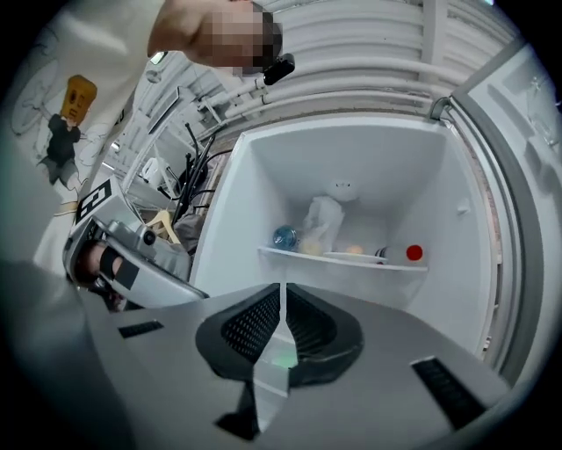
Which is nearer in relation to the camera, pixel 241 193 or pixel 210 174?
pixel 241 193

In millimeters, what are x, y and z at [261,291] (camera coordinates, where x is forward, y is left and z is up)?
(95, 15, -53)

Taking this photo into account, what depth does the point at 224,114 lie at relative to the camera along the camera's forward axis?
4.161ft

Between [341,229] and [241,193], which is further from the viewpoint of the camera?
[341,229]

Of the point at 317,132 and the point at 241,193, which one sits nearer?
the point at 317,132

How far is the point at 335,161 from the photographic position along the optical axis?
27.7 centimetres

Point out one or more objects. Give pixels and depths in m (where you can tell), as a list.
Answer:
- red cap [415, 253]
- plate [338, 257]: 0.279 m
- light-coloured egg [355, 250]
- blue can [285, 236]: 0.353 m
- crumpled white bag [322, 221]: 0.394 m

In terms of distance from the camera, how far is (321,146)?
249 millimetres

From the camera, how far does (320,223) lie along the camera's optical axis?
40.3 cm

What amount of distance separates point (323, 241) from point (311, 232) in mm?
48

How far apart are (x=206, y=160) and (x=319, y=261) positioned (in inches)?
29.03

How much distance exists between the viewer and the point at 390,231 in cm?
41.9

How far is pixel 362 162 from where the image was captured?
25.5cm

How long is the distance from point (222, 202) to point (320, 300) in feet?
0.748

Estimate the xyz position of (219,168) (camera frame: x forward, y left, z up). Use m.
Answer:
(1.215, 0.629, 0.547)

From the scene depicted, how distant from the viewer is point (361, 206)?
43.4cm

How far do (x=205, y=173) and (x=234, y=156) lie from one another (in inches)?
19.75

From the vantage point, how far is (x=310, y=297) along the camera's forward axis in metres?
0.086
